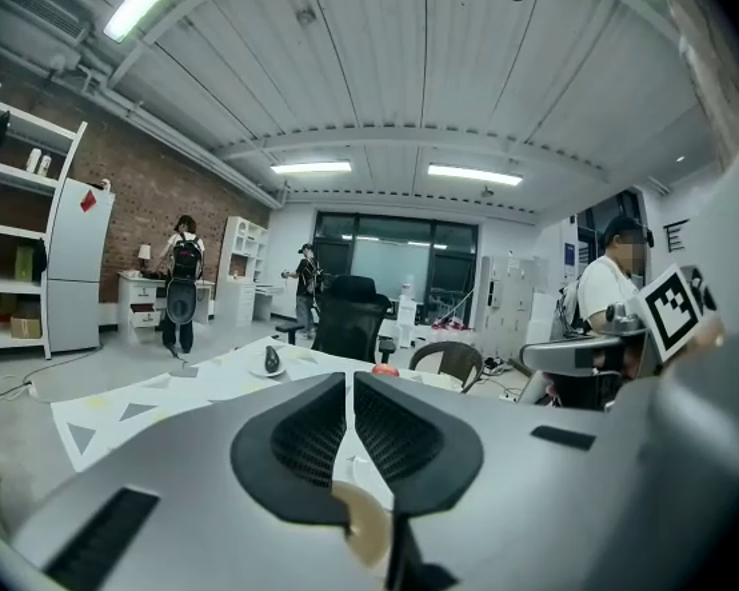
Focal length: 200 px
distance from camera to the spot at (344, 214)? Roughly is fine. 438 cm
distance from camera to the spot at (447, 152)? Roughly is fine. 230 cm
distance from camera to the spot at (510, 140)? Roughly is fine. 177 cm
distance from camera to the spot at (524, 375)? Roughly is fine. 269 cm
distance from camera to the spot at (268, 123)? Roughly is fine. 184 cm
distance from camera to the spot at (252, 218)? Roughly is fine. 362 cm
